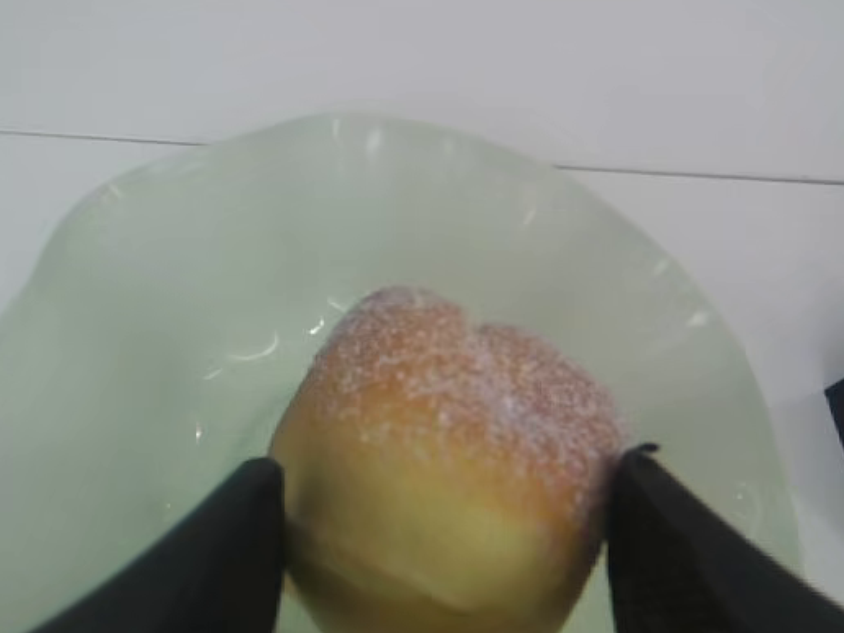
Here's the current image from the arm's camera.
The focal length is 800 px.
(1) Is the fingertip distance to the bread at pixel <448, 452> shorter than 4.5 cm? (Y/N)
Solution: Y
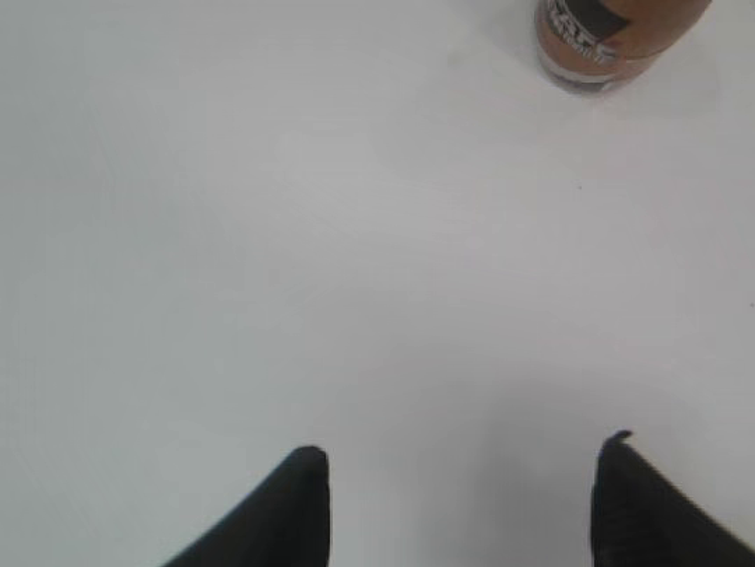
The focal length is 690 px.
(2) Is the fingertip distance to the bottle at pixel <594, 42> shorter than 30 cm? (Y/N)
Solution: Y
